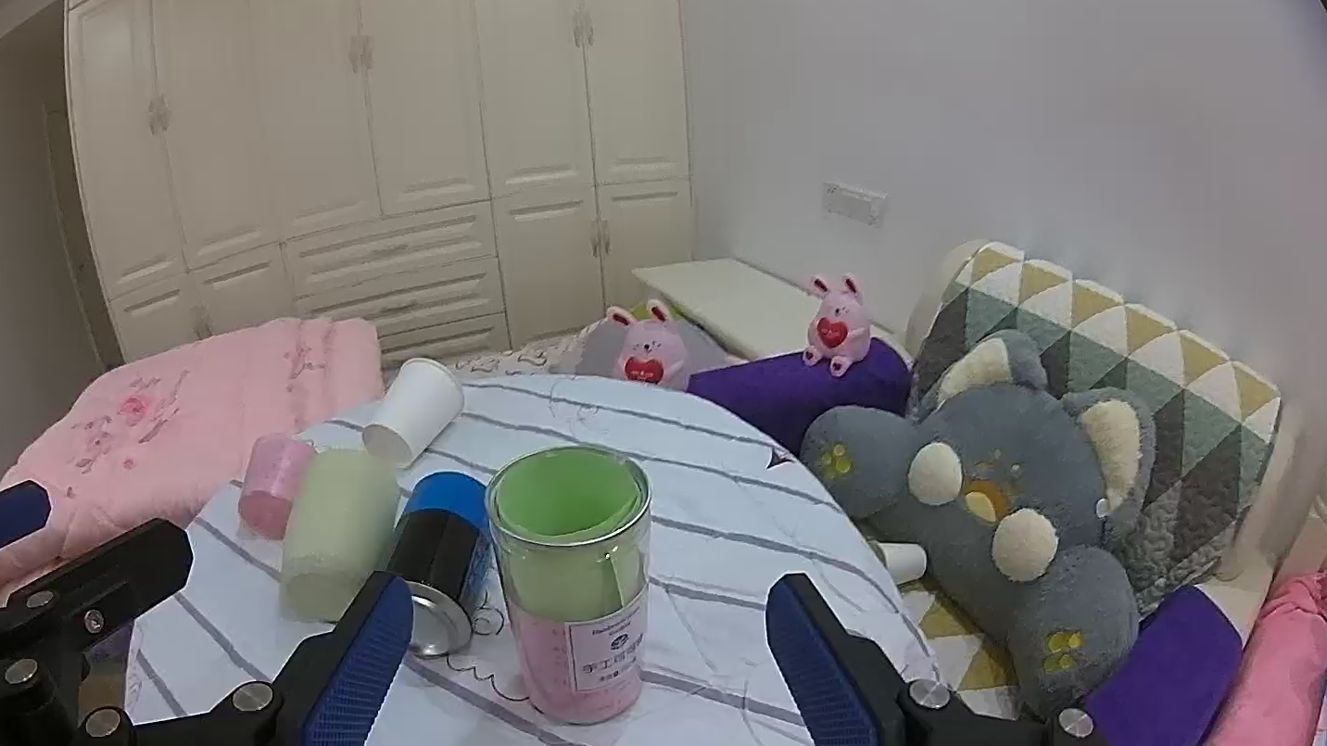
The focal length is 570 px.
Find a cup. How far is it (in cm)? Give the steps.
Pixel: (423, 398)
Edge pixels: (385, 396), (442, 430)
Size in pixels = √((442 − 385)² + (430 − 396)²) = 66 px
Physical size ≈ 6.0 cm
Distance = focal length × physical size ÷ size in pixels = 570 × 6.0 ÷ 66 = 51.8 cm
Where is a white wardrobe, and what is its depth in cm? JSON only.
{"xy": [372, 60], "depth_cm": 157.6}
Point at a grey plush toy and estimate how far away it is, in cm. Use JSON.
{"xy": [1016, 486], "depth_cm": 59.2}
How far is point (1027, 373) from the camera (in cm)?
63.1
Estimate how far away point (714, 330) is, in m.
1.42
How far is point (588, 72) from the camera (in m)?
1.81
